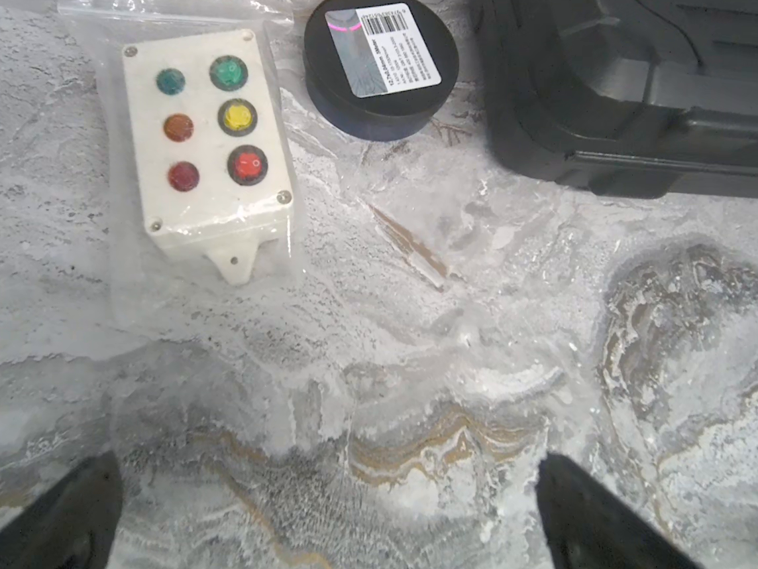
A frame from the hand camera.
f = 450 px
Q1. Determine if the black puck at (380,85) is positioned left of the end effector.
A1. no

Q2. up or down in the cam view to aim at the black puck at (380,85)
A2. up

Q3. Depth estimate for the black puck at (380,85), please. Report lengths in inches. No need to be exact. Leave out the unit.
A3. 9

